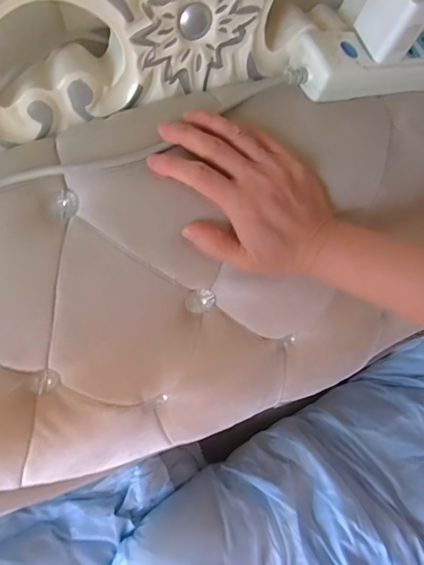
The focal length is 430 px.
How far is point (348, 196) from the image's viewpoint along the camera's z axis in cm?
35.5

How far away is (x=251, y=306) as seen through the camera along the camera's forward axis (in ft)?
1.192

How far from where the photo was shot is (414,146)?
385 millimetres

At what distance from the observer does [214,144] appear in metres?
0.315

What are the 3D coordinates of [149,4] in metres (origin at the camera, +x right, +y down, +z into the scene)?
(-0.045, -0.202, 0.311)

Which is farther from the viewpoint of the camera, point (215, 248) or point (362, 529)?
point (362, 529)

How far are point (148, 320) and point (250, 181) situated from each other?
0.440ft

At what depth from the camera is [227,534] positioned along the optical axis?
1.757 feet

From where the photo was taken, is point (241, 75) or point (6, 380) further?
point (241, 75)

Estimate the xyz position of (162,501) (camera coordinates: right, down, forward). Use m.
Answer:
(-0.067, 0.298, 0.583)

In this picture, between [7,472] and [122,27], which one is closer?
[122,27]

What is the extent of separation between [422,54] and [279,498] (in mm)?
540

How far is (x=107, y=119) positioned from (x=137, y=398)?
0.247 m

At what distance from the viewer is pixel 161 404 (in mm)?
435

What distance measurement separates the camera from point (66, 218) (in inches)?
12.81

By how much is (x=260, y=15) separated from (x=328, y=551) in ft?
1.989

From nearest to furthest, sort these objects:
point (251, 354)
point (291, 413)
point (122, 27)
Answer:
point (122, 27) < point (251, 354) < point (291, 413)

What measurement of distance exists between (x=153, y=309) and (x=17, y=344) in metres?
0.102

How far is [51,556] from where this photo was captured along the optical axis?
50.3cm

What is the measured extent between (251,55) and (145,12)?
0.101 metres

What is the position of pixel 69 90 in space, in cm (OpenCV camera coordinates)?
(-11.3, -15.2, 34.0)

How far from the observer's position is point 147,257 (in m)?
0.323

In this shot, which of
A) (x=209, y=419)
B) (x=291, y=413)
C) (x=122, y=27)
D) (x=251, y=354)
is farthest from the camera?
(x=291, y=413)
